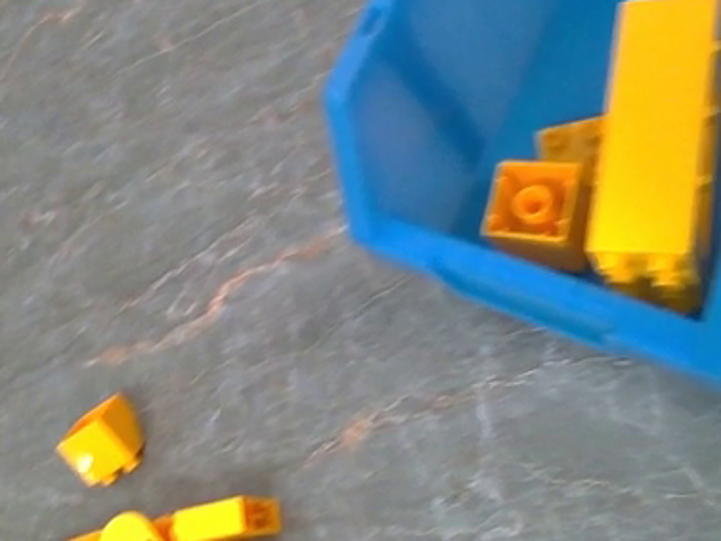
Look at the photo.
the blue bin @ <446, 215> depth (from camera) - 347 millimeters
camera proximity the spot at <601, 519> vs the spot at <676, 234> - the spot at <676, 234>
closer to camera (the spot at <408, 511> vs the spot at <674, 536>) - the spot at <674, 536>
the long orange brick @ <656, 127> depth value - 260 millimeters
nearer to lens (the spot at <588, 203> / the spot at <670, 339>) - the spot at <670, 339>
